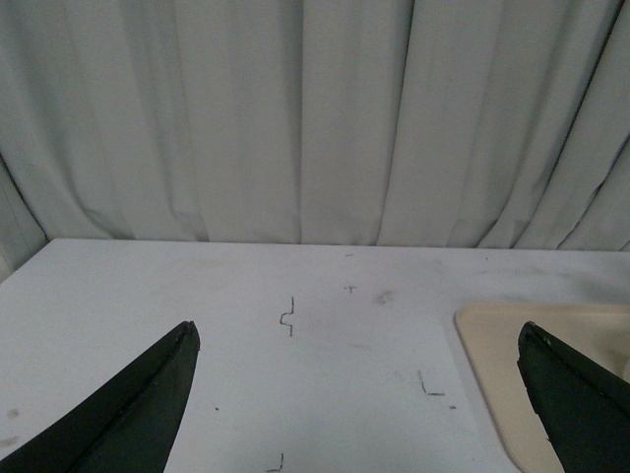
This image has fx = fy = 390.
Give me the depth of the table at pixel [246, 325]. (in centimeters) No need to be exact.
Approx. 46 centimeters.
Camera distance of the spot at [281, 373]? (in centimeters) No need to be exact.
Approx. 40 centimeters.
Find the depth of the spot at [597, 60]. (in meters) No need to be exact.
Approx. 0.44 meters.
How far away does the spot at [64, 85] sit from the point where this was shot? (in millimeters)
Approx. 464 millimeters.
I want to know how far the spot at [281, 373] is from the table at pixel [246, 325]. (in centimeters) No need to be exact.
Approx. 8 centimeters.
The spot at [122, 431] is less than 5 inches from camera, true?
Yes.
